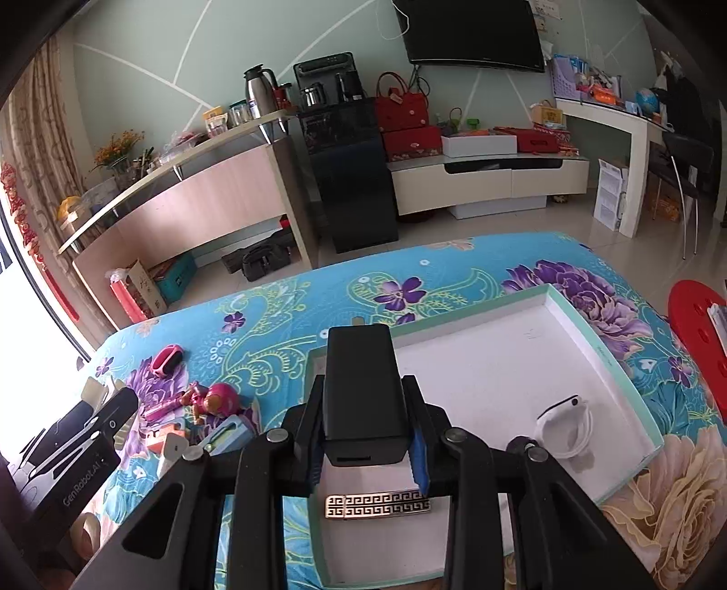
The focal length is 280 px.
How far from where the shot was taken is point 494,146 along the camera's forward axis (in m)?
1.139

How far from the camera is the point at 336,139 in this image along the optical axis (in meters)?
1.008

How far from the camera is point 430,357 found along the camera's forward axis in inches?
11.09

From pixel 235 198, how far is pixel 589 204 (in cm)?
225.3

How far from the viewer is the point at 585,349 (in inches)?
8.85

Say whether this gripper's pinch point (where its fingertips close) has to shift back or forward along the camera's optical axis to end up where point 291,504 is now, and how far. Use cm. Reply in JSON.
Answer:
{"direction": "forward", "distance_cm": 6.5}

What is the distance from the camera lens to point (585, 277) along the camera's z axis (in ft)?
1.001

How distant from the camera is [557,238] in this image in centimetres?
39.3

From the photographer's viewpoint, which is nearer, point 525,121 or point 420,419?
point 420,419

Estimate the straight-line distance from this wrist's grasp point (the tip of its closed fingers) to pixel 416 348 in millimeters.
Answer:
175

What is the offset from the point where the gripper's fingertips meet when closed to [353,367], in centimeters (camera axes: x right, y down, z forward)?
(-0.4, -1.5, -2.5)

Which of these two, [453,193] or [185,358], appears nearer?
[185,358]

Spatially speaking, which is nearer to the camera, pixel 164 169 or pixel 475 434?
pixel 475 434

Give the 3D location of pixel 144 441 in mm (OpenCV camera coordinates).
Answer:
(-294, 175, 259)

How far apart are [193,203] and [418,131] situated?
1.251 m

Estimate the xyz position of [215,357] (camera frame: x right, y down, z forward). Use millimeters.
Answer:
(-206, 64, 349)

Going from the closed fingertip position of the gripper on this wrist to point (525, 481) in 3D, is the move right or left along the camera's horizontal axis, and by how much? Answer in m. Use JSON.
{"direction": "right", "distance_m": 0.044}

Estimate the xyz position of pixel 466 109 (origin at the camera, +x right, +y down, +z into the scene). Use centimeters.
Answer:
(61.9, -120.4, 123.9)

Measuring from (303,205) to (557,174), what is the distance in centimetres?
144.3

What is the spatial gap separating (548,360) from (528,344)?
0.099ft

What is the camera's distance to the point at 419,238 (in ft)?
4.378

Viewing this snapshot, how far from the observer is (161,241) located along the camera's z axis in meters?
1.326

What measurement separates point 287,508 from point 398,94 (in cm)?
158.0

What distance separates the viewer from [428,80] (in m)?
1.120

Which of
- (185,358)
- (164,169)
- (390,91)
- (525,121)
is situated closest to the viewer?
(185,358)

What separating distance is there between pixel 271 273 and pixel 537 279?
1230 millimetres

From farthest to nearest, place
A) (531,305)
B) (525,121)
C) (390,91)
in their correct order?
(525,121)
(390,91)
(531,305)
